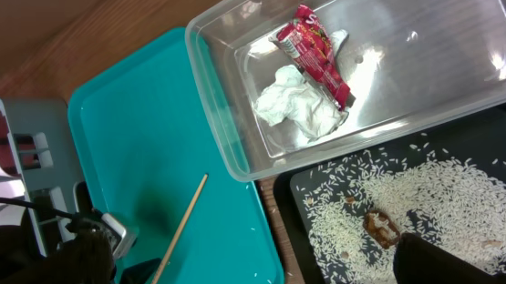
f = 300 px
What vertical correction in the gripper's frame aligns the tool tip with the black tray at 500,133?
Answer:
4.7cm down.
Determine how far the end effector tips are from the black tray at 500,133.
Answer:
32.9cm.
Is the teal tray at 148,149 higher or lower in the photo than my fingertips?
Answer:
Higher.
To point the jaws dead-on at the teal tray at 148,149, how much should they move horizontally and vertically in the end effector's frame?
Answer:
16.9cm left, 14.1cm down.
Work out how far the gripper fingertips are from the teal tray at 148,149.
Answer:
41.6cm.
